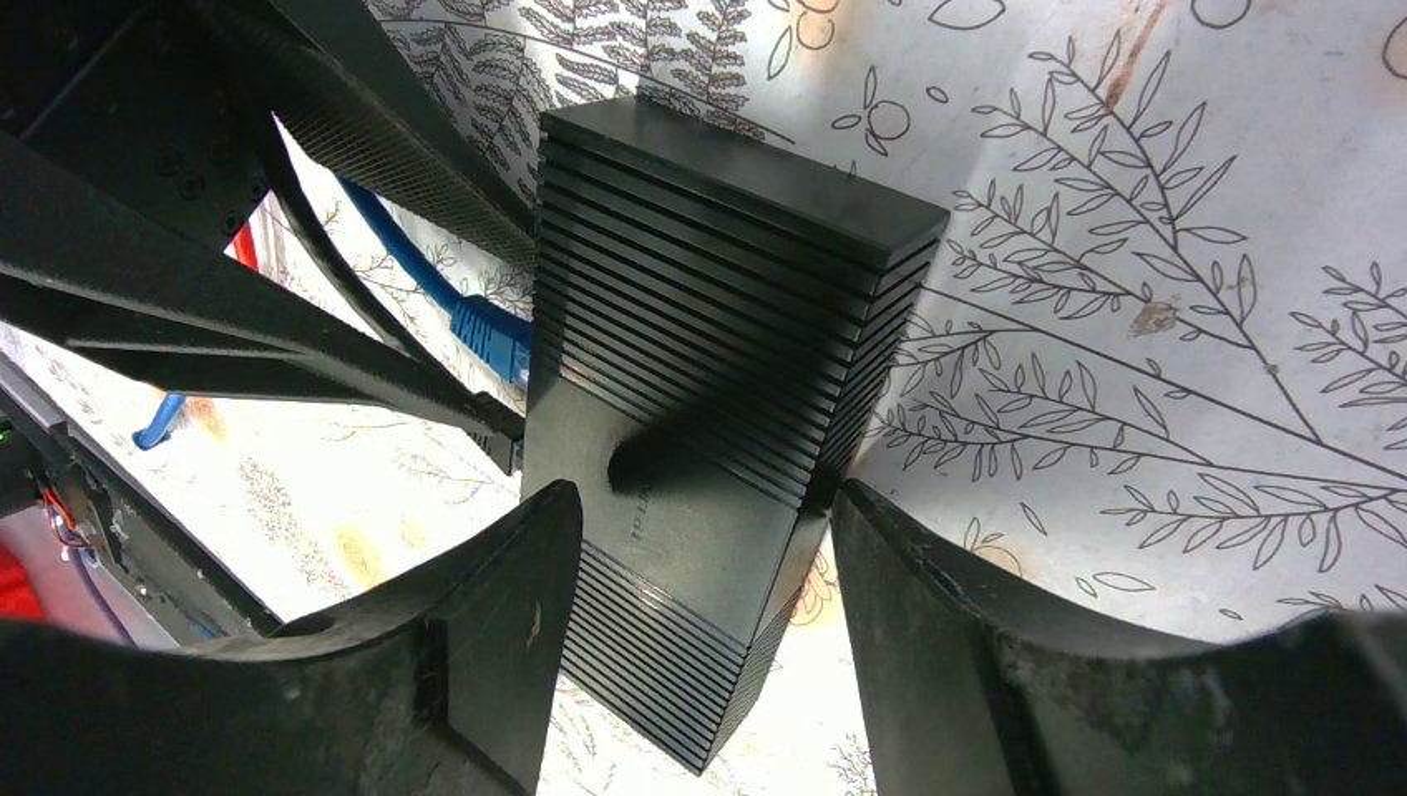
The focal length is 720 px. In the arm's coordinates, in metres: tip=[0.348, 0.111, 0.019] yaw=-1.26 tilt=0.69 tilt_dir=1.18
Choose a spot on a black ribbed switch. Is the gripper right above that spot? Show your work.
Black ribbed switch: pixel (735, 257)
Spot straight below the gripper: (706, 494)
Offset right in the image ≈ 0.014 m
Offset up in the image ≈ 0.053 m
Image right, in the arm's axes = (cos(yaw), sin(yaw)) = (cos(-1.26), sin(-1.26)) = (0.306, -0.952)
Image up, in the arm's axes = (-sin(yaw), cos(yaw)) = (0.952, 0.306)
Move = offset right × image right + offset up × image up = 0.014 × (0.306, -0.952) + 0.053 × (0.952, 0.306) = (0.055, 0.003) m
Goal = tip + move = (0.348, 0.111) + (0.055, 0.003) = (0.403, 0.114) m
Distance to move = √(0.055² + 0.003²) = 0.055 m
Lined up (within 0.02 m)? 0.055 ≥ 0.02, so no
